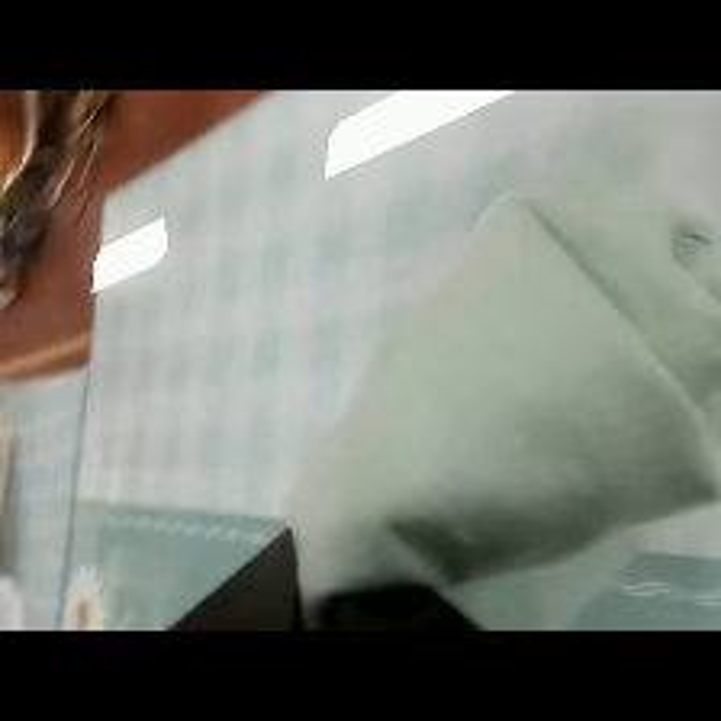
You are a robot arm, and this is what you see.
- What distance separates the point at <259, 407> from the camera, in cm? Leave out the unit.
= 64.7
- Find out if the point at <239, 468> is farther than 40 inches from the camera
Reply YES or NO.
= NO
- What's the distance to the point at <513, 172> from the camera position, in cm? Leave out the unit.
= 45.6
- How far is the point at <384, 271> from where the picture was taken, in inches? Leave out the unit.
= 21.4
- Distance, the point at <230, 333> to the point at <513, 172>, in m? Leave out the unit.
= 0.319
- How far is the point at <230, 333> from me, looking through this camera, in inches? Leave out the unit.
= 27.2
